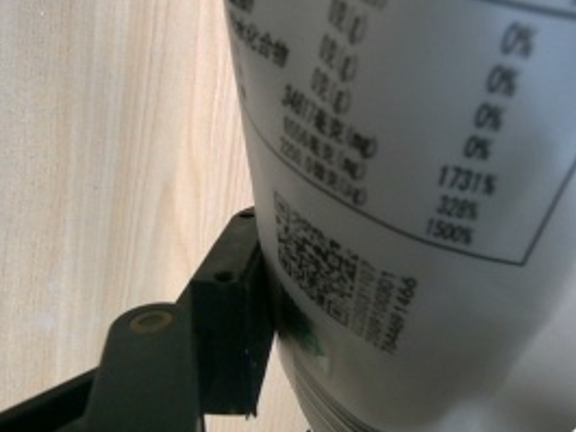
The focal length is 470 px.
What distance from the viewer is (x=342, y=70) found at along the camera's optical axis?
46mm

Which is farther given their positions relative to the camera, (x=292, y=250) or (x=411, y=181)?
(x=292, y=250)

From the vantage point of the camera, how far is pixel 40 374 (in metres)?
0.18

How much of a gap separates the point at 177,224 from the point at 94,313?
0.178 feet

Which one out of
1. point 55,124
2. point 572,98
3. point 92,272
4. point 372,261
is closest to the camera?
point 572,98

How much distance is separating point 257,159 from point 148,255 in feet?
0.55

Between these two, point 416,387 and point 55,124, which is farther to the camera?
point 55,124

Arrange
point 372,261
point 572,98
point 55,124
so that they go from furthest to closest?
point 55,124 > point 372,261 > point 572,98

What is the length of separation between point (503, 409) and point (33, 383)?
0.17 m

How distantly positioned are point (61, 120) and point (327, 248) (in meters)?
0.14

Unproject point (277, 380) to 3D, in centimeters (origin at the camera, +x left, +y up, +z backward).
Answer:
(0.8, -13.7, -40.0)

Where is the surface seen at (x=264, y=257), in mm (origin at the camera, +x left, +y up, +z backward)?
(4, -7, -84)

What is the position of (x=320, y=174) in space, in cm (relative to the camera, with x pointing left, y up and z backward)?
(-0.4, 0.5, -5.6)

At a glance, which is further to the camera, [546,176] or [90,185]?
[90,185]

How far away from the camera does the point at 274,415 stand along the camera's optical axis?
1.344 ft

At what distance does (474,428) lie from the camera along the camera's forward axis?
71 mm

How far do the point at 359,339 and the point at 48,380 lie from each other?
0.16 m

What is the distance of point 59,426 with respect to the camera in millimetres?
68

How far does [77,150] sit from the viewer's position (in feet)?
0.57

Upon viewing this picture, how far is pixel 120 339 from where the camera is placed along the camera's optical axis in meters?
0.07

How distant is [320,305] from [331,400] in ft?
0.08

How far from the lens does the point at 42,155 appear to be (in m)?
0.16

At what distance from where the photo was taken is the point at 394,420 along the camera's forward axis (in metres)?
0.08
